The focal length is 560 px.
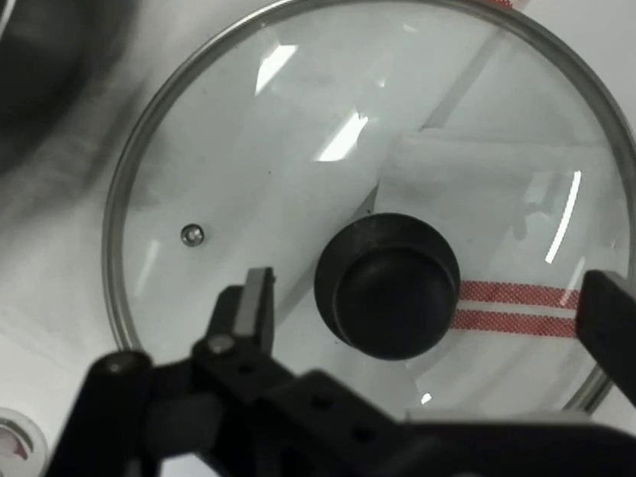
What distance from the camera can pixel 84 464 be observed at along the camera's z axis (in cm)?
8.4

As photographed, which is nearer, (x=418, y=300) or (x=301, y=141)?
(x=418, y=300)

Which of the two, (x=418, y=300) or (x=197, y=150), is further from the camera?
(x=197, y=150)

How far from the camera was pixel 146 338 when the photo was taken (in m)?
0.270

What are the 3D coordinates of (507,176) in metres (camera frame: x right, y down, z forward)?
(0.088, -0.029, 0.258)

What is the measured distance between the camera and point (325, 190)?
0.846 feet

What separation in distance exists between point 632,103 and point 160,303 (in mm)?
239

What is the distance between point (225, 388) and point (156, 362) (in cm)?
18.3

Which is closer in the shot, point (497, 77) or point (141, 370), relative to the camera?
point (141, 370)

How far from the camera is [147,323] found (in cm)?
26.8

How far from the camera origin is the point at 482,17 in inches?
9.60

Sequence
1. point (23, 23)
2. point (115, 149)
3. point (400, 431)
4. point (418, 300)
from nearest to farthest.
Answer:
point (400, 431) < point (23, 23) < point (418, 300) < point (115, 149)

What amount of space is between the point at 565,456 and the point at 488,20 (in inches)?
8.08

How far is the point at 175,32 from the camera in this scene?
0.795 ft

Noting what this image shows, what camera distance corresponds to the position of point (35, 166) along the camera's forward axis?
247 millimetres

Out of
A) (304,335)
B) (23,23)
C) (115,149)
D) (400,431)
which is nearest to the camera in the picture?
(400,431)

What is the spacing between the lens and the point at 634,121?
258 millimetres

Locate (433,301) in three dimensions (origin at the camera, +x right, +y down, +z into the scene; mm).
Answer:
(42, 23, 204)

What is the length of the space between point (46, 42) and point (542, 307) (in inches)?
9.39

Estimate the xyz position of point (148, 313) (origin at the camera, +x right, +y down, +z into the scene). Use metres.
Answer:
(-0.081, 0.035, 0.267)

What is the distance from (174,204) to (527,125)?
165mm

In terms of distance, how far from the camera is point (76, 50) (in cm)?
19.5

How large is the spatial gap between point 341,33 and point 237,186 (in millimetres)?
82
